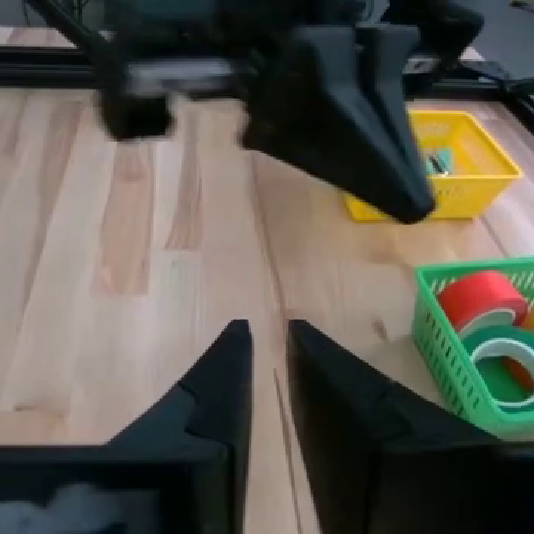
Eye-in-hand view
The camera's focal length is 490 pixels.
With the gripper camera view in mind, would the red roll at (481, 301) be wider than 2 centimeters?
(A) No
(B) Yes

(B) Yes

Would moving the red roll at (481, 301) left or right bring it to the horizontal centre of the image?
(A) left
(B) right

(A) left

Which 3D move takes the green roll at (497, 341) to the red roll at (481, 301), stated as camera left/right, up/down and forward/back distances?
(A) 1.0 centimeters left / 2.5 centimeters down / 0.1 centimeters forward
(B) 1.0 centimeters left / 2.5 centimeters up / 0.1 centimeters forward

(B) 1.0 centimeters left / 2.5 centimeters up / 0.1 centimeters forward

